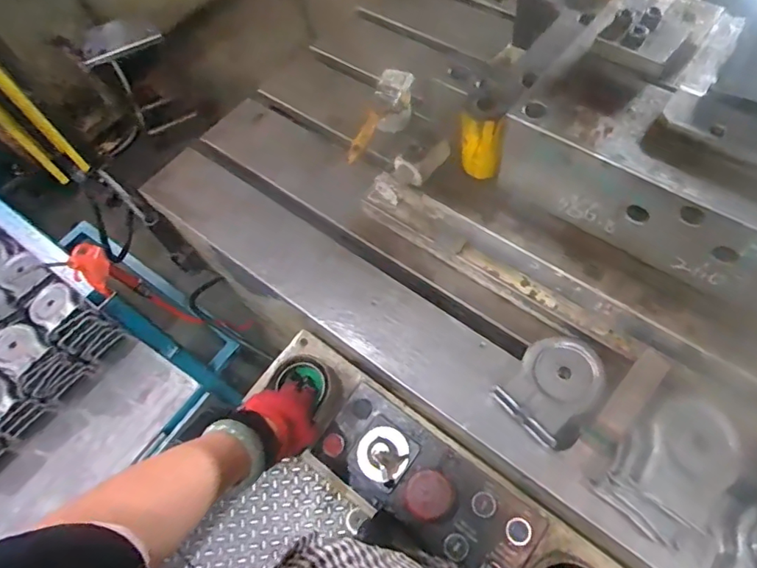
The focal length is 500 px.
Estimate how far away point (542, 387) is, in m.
0.59
